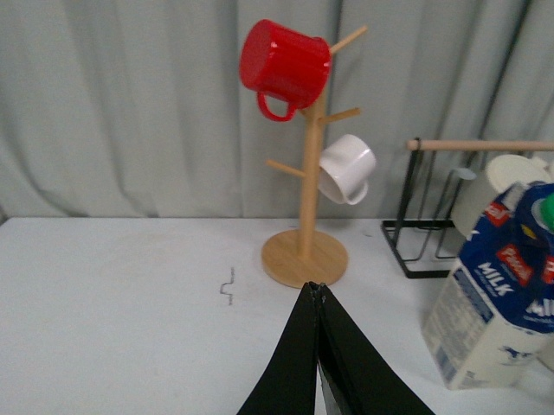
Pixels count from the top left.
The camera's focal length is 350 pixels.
**How far does the camera sit from pixel (141, 186)? Roughly is fine.**
543 mm.

**Give a pixel on the milk carton, and its distance along the optical axis in millimetres.**
(498, 294), 292 mm

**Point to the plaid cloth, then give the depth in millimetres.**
Not in view.

**Tell me how far into the scene pixel (41, 372) sits, measured from the camera. Roughly is fine.**
349 mm.

